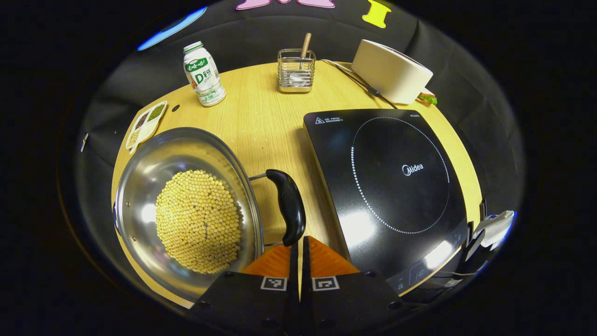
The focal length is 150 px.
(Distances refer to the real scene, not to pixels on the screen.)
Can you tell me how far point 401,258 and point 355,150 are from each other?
17.0 centimetres

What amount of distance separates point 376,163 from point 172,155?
0.301 m

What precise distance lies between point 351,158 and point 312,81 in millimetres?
232

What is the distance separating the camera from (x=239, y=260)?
0.506ft

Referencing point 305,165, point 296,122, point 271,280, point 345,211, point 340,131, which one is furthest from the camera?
point 296,122

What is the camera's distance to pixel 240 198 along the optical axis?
18.9 centimetres

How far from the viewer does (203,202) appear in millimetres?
187

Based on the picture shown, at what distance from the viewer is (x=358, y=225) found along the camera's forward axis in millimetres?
139

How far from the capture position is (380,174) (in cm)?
16.1

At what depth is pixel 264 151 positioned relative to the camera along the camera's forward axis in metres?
0.230

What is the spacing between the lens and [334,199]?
149mm

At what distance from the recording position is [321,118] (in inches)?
7.49

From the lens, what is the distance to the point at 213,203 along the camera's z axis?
7.42 inches

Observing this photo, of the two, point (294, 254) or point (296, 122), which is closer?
point (294, 254)

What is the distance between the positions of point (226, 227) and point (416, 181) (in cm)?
26.9

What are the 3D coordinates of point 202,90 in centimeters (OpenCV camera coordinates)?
(-20.1, -19.3, 22.2)

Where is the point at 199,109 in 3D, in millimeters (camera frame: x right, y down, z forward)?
(-237, -168, 273)

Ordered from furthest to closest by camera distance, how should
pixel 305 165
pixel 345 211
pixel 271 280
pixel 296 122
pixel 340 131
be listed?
pixel 296 122
pixel 305 165
pixel 340 131
pixel 345 211
pixel 271 280

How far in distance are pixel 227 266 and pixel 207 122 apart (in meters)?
0.301

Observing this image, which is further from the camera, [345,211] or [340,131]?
[340,131]

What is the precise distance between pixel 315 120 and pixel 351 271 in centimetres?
19.2

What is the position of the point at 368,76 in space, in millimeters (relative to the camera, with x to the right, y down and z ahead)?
(194, -299, 300)
